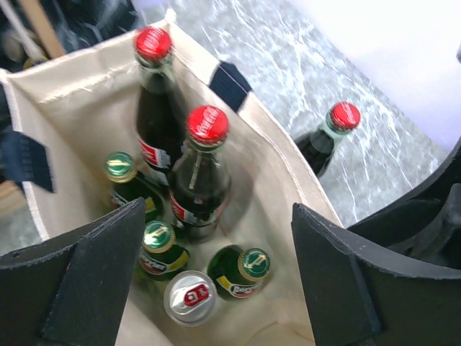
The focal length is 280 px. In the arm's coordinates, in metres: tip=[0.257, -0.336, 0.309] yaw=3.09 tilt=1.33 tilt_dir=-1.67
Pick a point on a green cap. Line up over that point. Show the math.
Green cap: at (159, 238)
Spot straight below the gripper: (192, 272)
Offset right in the image ≈ -0.036 m
Offset up in the image ≈ 0.006 m
Image right, in the arm's axes = (cos(yaw), sin(yaw)) = (cos(3.09), sin(3.09)) = (-0.999, 0.052)
Image up, in the arm's axes = (-sin(yaw), cos(yaw)) = (-0.052, -0.999)
Move = offset right * image right + offset up * image up = -0.036 * (-0.999, 0.052) + 0.006 * (-0.052, -0.999) = (0.036, -0.008) m
Target = tip + move = (0.257, -0.336) + (0.036, -0.008) = (0.293, -0.344) m
Distance to move = sqrt(0.036^2 + (-0.008)^2) = 0.037 m
Already lined up (within 0.02 m)? 0.037 >= 0.02, so no
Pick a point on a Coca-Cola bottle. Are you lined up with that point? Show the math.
Coca-Cola bottle: at (199, 176)
Spot straight below the gripper: (192, 272)
Offset right in the image ≈ -0.008 m (as if seen from straight overhead; perspective puts the point's pixel right of the landing spot)
Offset up in the image ≈ 0.051 m
Image right, in the arm's axes = (cos(yaw), sin(yaw)) = (cos(3.09), sin(3.09)) = (-0.999, 0.052)
Image up, in the arm's axes = (-sin(yaw), cos(yaw)) = (-0.052, -0.999)
Move = offset right * image right + offset up * image up = -0.008 * (-0.999, 0.052) + 0.051 * (-0.052, -0.999) = (0.005, -0.051) m
Target = tip + move = (0.257, -0.336) + (0.005, -0.051) = (0.262, -0.387) m
Distance to move = sqrt(0.005^2 + (-0.051)^2) = 0.051 m
Lined up (within 0.02 m)? 0.051 >= 0.02, so no
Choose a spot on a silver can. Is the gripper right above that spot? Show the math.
Silver can: at (189, 298)
Spot straight below the gripper: (192, 272)
Offset right in the image ≈ -0.006 m
Offset up in the image ≈ -0.039 m
Image right, in the arm's axes = (cos(yaw), sin(yaw)) = (cos(3.09), sin(3.09)) = (-0.999, 0.052)
Image up, in the arm's axes = (-sin(yaw), cos(yaw)) = (-0.052, -0.999)
Move = offset right * image right + offset up * image up = -0.006 * (-0.999, 0.052) + (-0.039) * (-0.052, -0.999) = (0.008, 0.039) m
Target = tip + move = (0.257, -0.336) + (0.008, 0.039) = (0.265, -0.297) m
Distance to move = sqrt(0.008^2 + 0.039^2) = 0.040 m
Lined up (within 0.02 m)? 0.040 >= 0.02, so no
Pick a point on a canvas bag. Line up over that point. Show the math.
Canvas bag: at (73, 104)
Spot straight below the gripper: (192, 272)
Offset right in the image ≈ -0.122 m
Offset up in the image ≈ 0.112 m
Image right, in the arm's axes = (cos(yaw), sin(yaw)) = (cos(3.09), sin(3.09)) = (-0.999, 0.052)
Image up, in the arm's axes = (-sin(yaw), cos(yaw)) = (-0.052, -0.999)
Move = offset right * image right + offset up * image up = -0.122 * (-0.999, 0.052) + 0.112 * (-0.052, -0.999) = (0.116, -0.118) m
Target = tip + move = (0.257, -0.336) + (0.116, -0.118) = (0.373, -0.454) m
Distance to move = sqrt(0.116^2 + (-0.118)^2) = 0.165 m
Already lined up (within 0.02 m)? 0.165 >= 0.02, so no
